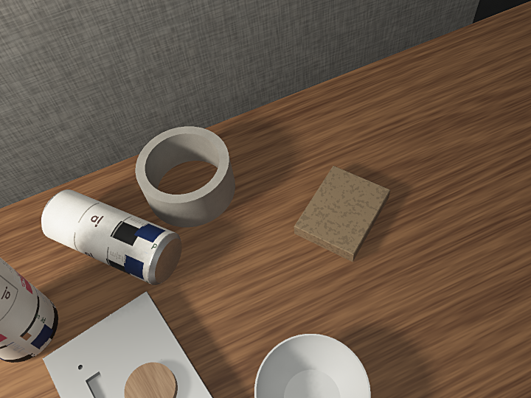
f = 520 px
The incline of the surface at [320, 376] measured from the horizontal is 1 degree.
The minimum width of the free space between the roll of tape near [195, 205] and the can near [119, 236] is 0.7 inches.
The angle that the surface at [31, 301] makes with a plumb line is 0 degrees.
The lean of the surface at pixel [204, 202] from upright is 0 degrees.
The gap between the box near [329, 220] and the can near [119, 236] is 4.4 inches.
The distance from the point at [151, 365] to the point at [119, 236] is 4.8 inches.
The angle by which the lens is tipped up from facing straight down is 32 degrees.
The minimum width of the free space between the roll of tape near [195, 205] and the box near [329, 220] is 3.1 inches.
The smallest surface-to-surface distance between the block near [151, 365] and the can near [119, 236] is 0.3 inches.
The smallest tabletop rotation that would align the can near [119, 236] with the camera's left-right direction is 26 degrees.
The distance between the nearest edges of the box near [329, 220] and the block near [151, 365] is 5.9 inches.
